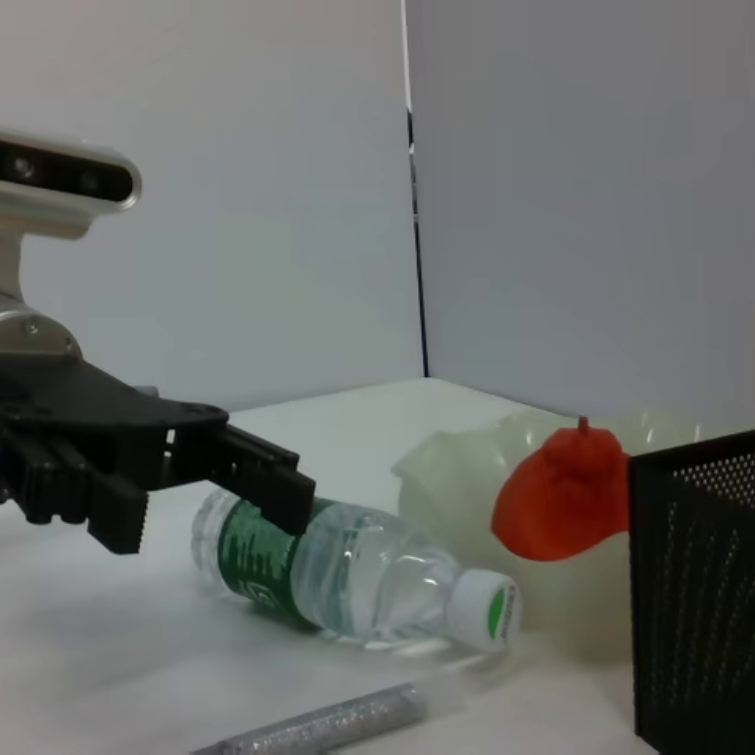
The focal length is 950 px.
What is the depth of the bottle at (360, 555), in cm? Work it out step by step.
True size ≈ 5.9 cm
Endpoints: (341, 635), (372, 510)
Apparent size = √((372 − 341)² + (635 − 510)²) = 129 px
Depth = focal length × true size / apparent size = 950 × 5.9 / 129 = 43.4 cm
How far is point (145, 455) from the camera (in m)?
0.34
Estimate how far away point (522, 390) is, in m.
0.85
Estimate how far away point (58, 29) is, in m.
0.82
